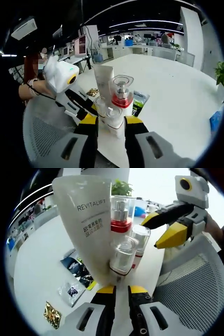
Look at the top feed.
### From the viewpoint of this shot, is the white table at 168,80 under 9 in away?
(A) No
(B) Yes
(A)

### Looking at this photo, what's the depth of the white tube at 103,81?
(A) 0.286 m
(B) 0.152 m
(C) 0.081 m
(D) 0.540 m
(B)

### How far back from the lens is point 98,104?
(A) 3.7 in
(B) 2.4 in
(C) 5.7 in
(C)

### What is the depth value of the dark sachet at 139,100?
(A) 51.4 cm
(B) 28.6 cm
(B)

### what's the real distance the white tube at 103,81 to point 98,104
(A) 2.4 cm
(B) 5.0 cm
(B)

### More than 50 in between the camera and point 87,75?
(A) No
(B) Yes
(A)

